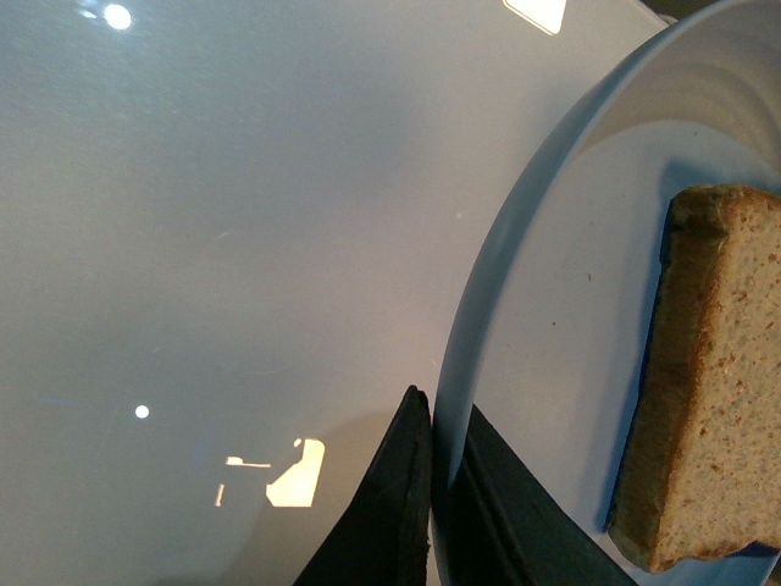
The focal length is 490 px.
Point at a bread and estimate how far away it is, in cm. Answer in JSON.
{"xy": [698, 488], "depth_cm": 14.2}
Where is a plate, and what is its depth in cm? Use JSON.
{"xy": [546, 344], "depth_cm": 12.1}
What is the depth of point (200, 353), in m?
0.34
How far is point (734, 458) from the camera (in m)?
0.14
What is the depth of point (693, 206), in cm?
13.9
